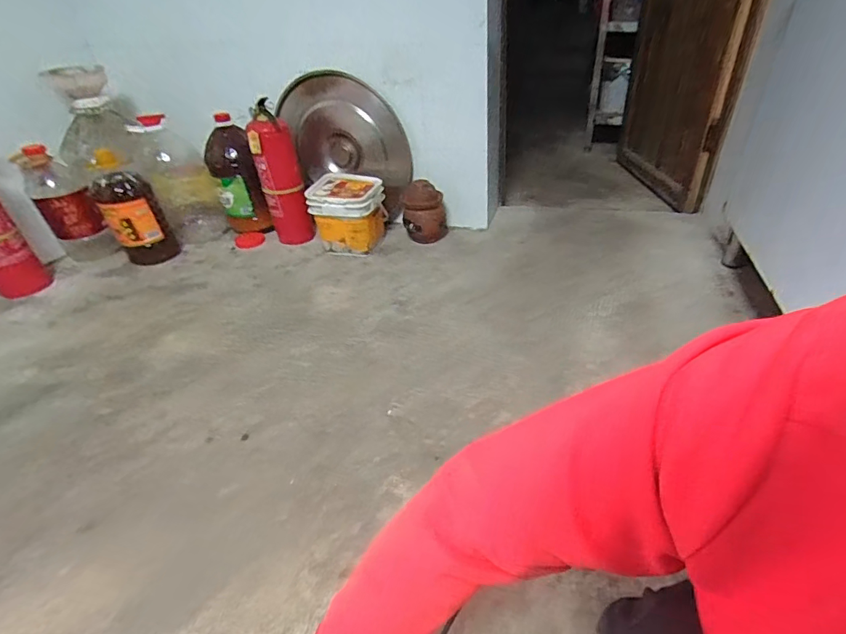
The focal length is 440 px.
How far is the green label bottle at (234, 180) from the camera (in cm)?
154.8
